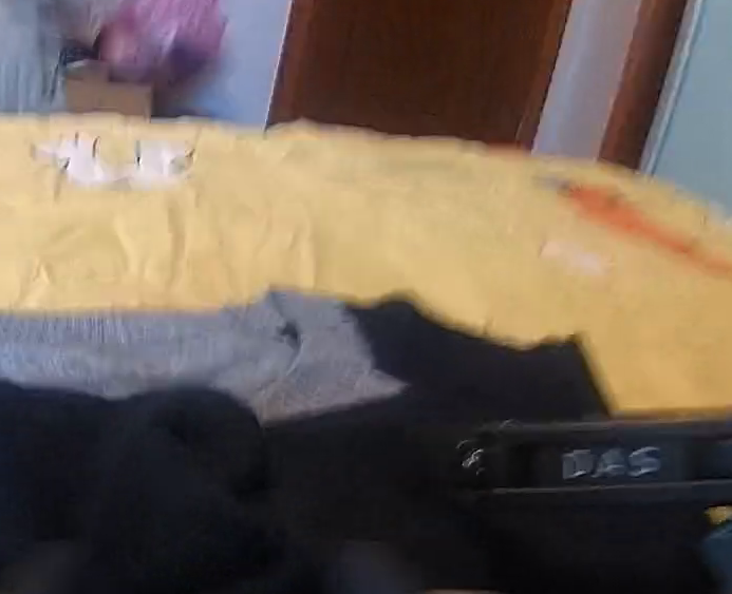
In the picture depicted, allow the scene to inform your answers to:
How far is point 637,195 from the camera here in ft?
2.337

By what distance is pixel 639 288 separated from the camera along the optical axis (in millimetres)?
488

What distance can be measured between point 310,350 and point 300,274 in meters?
0.074

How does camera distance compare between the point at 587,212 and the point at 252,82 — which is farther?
the point at 252,82

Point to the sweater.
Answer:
(185,512)

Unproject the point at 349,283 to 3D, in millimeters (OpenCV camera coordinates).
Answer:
(-8, -7, 377)

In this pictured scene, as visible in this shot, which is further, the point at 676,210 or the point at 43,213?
the point at 676,210

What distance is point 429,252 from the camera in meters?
0.434

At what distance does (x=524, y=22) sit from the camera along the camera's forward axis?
239.8cm

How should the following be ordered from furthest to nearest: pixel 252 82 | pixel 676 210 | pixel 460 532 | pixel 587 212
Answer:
pixel 252 82 → pixel 676 210 → pixel 587 212 → pixel 460 532

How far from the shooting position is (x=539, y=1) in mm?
2383

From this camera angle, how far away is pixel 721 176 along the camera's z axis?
3.978 feet

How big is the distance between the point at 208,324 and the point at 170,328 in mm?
16

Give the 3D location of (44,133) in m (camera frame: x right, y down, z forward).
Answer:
(-0.202, -0.109, 0.471)

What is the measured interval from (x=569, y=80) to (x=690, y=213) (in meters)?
1.898

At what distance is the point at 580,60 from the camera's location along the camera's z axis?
2.428 m

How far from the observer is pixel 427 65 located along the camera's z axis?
234.6cm

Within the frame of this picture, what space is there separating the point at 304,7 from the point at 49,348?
6.721ft
